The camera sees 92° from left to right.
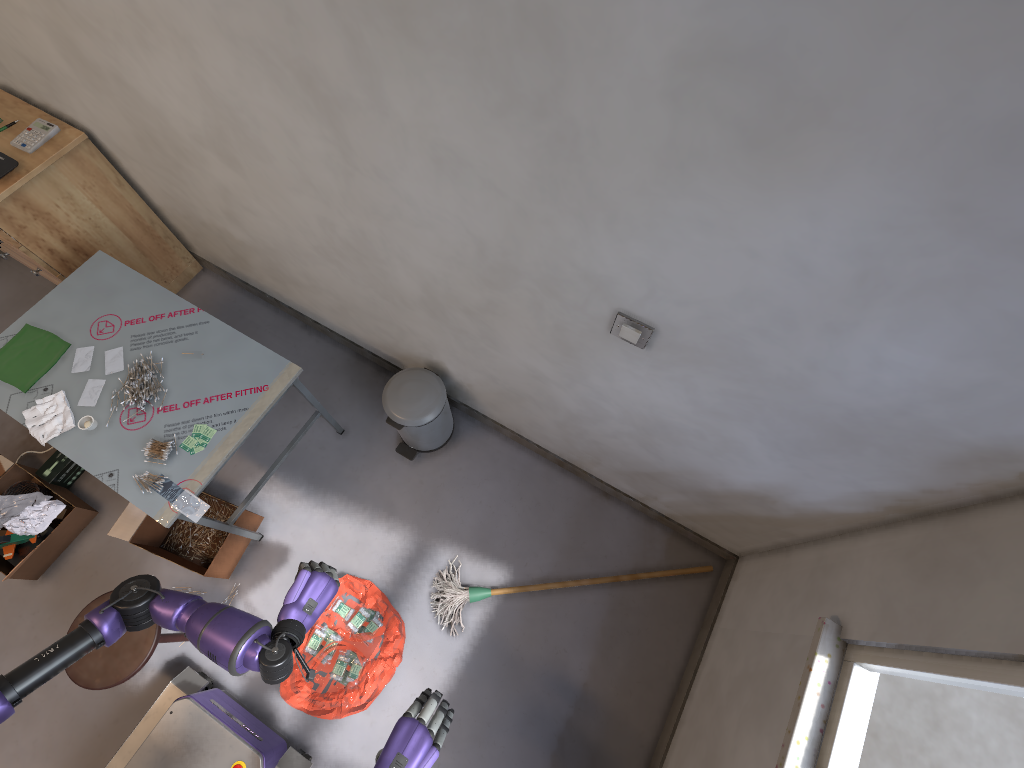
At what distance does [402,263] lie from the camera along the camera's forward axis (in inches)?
55.76

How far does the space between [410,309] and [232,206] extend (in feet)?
2.464

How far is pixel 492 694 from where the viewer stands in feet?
5.985

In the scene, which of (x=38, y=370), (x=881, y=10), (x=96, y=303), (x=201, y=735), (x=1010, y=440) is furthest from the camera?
(x=96, y=303)

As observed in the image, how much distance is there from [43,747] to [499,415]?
2.000 meters

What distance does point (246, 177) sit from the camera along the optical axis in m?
1.492

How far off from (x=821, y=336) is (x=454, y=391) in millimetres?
1523

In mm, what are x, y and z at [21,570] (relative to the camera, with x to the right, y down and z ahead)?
(-1873, 712, 1884)

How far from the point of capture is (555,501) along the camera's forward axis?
2121mm

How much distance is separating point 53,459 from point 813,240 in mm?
2768

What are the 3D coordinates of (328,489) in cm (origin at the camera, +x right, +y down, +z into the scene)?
(-79.2, 45.6, 213.0)

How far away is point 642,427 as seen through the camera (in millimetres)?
1469

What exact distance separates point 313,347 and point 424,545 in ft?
3.642

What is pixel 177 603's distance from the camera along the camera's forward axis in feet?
4.544

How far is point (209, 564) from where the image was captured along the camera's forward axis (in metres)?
1.994

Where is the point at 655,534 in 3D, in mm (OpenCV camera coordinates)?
(602, 631, 2070)

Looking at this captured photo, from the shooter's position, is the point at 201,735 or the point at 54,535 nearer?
the point at 201,735

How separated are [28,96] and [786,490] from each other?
302.8 cm

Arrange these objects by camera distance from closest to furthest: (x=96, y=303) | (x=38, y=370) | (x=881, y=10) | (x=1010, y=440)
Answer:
(x=881, y=10) → (x=1010, y=440) → (x=38, y=370) → (x=96, y=303)

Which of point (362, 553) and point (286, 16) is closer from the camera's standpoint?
point (286, 16)

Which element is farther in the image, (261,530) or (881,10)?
(261,530)

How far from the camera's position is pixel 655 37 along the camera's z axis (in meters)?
0.593

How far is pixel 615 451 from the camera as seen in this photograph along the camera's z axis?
5.690 ft
